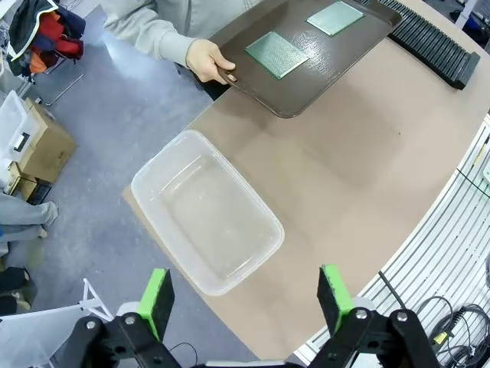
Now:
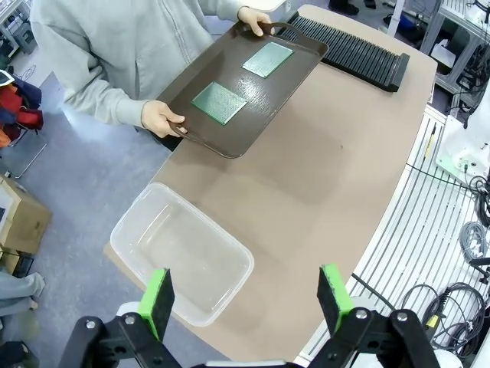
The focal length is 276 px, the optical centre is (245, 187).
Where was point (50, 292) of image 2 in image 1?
[62, 223]
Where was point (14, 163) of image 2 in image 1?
[47, 90]
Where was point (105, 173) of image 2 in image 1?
[139, 111]
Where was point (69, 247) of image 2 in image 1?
[89, 180]
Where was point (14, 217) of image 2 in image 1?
[37, 144]
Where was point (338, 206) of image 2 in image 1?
[381, 195]
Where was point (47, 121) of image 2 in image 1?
[87, 52]
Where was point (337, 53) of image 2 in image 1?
[407, 34]
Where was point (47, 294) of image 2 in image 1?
[59, 225]
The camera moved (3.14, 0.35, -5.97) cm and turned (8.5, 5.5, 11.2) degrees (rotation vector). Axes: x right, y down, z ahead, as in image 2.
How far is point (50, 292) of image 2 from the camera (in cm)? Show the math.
Same point in image 1: (62, 223)
Lens distortion: too large to triangulate
Depth ≈ 154.8 cm
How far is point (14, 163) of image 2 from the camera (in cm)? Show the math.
Same point in image 1: (47, 90)
Lens distortion: too large to triangulate
Depth ≈ 203.2 cm
